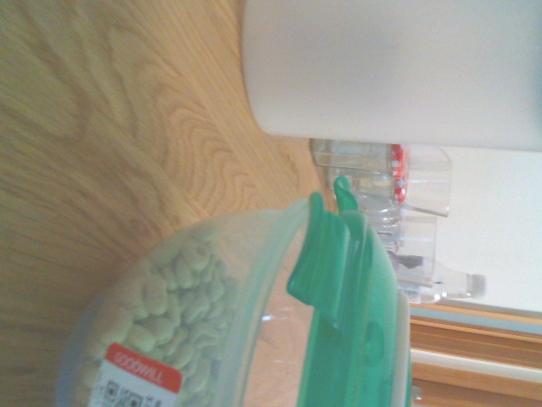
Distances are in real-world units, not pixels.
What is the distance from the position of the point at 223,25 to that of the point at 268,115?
2.86 inches

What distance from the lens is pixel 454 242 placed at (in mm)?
938

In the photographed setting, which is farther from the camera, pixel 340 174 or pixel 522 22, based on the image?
pixel 340 174

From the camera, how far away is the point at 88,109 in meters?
0.208

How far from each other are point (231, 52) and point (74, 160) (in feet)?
0.528

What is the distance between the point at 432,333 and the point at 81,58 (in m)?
1.285

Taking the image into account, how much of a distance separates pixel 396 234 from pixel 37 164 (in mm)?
483

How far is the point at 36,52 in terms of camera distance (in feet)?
0.595

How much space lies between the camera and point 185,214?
0.289 metres

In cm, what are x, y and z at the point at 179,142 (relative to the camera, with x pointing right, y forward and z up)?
(-5.0, 27.9, 3.1)

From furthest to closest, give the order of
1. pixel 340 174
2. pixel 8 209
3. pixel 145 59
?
pixel 340 174, pixel 145 59, pixel 8 209

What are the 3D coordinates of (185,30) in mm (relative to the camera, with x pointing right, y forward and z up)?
(-47, 276, 89)

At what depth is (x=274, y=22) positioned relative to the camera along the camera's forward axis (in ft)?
1.075

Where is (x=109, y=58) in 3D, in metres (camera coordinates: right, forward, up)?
(-0.069, 0.218, 0.059)

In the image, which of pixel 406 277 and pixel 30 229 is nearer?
pixel 30 229

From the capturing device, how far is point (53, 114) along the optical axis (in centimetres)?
19.1

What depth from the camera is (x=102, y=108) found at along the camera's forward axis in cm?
21.7

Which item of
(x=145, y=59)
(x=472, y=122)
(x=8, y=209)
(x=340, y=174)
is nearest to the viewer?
(x=8, y=209)

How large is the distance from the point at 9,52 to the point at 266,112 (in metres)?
0.212

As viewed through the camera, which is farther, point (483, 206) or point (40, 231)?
point (483, 206)

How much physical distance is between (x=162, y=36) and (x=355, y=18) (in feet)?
0.390

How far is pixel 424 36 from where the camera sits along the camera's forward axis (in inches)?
11.75

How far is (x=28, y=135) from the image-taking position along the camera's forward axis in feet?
0.592
